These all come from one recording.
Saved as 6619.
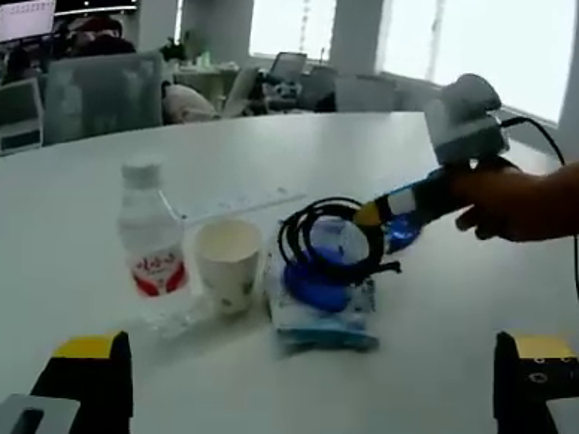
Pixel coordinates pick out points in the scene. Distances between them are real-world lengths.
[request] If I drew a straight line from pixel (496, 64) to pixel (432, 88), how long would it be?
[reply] 0.6 metres
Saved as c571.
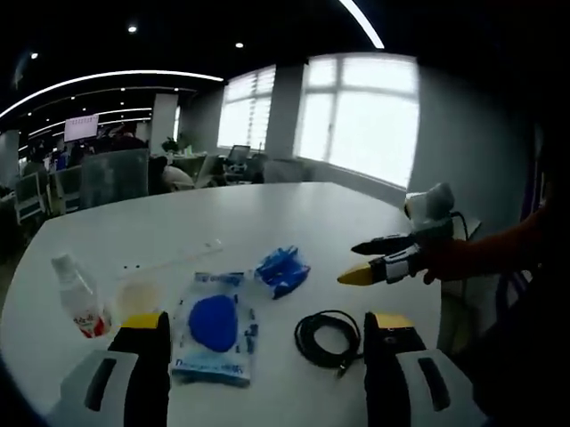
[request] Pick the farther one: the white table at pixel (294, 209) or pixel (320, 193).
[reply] pixel (320, 193)
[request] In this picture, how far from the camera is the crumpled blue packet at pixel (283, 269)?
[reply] 0.4 metres
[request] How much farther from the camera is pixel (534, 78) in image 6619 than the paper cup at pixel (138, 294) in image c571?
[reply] 1.3 metres
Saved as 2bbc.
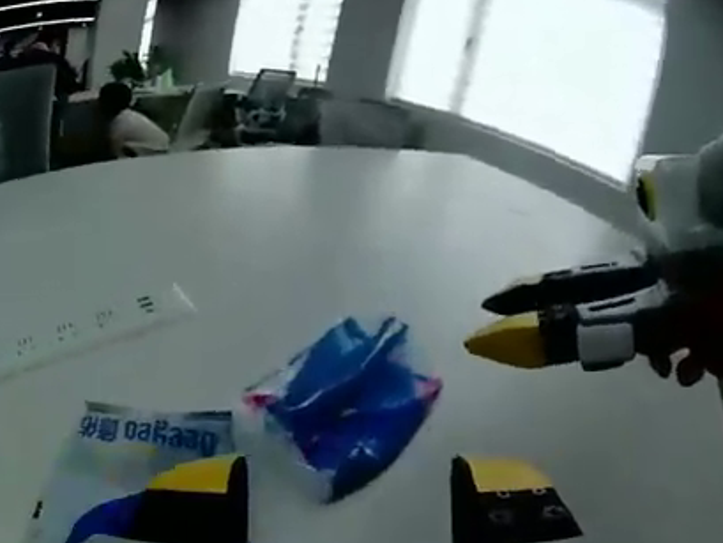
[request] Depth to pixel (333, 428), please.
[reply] 0.2 metres
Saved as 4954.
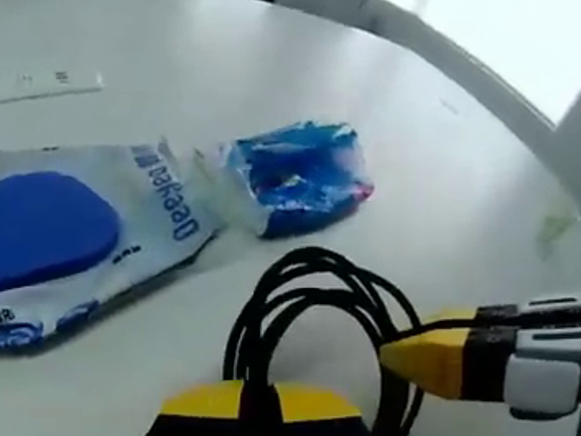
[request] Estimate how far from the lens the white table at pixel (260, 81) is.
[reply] 0.4 metres
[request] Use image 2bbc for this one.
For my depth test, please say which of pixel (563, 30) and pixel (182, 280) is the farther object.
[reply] pixel (563, 30)
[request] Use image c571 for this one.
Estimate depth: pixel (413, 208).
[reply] 0.2 metres
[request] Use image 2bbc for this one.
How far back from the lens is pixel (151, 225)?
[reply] 0.4 metres
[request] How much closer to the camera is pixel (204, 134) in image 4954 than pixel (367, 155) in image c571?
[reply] 1.8 metres
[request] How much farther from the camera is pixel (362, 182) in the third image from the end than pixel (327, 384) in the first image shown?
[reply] 1.9 metres
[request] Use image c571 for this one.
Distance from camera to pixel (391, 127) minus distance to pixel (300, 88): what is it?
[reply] -0.7 metres
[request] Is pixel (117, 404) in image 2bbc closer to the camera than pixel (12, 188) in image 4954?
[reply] no
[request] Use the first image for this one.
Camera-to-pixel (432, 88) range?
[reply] 2.4 metres
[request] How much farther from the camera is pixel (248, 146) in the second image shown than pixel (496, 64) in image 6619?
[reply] 1.2 metres
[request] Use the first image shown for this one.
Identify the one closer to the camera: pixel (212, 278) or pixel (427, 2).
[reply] pixel (212, 278)
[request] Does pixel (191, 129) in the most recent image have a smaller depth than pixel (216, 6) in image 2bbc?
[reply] yes
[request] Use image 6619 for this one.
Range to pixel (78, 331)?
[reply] 0.3 metres
